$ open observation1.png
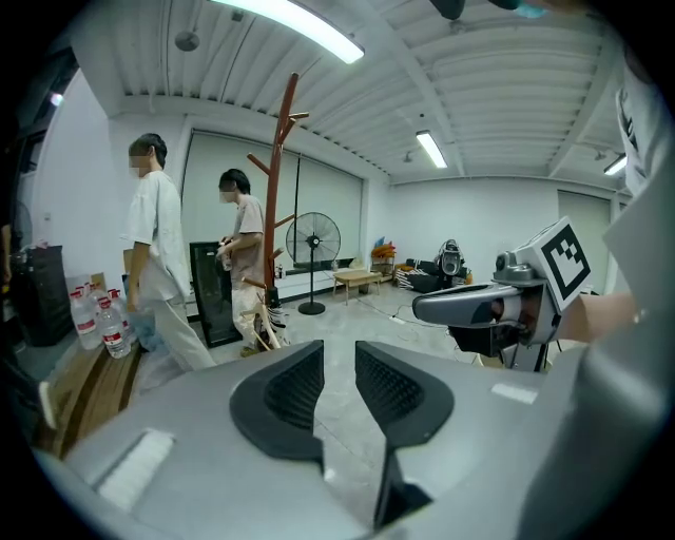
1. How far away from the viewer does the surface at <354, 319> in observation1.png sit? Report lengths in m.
2.09 m
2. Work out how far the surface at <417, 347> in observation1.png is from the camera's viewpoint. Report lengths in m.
1.47 m
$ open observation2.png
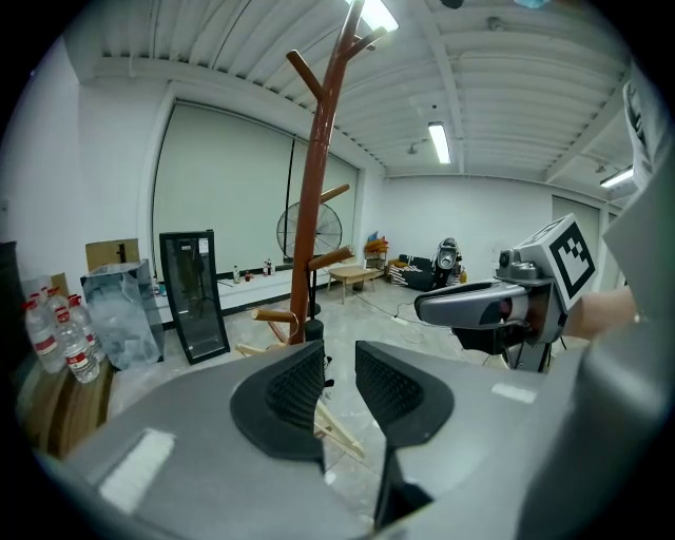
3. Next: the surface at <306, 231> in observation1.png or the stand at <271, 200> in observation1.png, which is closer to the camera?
the stand at <271, 200> in observation1.png
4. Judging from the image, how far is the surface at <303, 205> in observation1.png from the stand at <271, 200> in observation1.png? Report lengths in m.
2.42 m
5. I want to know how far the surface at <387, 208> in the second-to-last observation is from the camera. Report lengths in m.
4.13 m
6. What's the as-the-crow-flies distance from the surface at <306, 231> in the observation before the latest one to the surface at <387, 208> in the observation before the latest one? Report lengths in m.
2.91 m
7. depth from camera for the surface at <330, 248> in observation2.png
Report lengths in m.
1.96 m
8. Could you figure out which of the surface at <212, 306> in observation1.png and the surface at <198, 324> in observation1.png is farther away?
the surface at <198, 324> in observation1.png
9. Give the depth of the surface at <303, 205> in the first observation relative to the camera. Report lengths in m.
2.65 m
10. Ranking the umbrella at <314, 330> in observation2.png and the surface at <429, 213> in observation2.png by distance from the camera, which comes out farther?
the surface at <429, 213> in observation2.png
